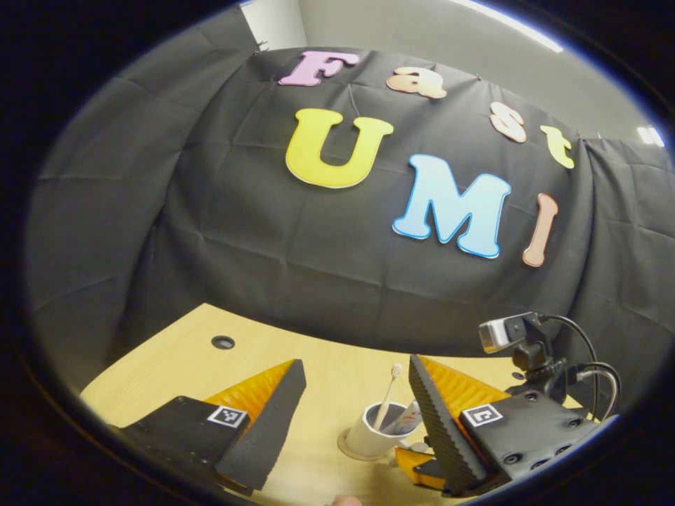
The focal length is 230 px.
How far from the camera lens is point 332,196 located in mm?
734

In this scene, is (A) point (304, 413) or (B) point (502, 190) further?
(B) point (502, 190)

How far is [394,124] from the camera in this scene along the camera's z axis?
0.692 meters

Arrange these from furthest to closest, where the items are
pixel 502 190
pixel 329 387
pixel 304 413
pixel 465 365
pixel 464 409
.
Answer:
pixel 502 190 > pixel 465 365 > pixel 329 387 > pixel 304 413 > pixel 464 409

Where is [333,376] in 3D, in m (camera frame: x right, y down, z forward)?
(-0.016, 0.327, 0.454)

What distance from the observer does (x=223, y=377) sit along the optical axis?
343 mm

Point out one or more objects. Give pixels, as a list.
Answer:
- coaster [347, 451]

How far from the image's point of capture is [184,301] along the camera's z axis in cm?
81.8

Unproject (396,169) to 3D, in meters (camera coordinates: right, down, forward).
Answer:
(0.200, -0.331, 0.712)

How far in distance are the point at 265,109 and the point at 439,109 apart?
70.4 cm

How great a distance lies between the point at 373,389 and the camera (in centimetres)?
42.4

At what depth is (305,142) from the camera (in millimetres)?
718

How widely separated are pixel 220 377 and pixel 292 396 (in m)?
0.362

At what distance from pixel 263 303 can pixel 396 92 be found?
1.092 m

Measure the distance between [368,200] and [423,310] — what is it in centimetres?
49.0

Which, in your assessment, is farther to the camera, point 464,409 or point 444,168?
point 444,168

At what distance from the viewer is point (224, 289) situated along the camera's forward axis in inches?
31.31

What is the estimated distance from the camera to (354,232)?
743 mm
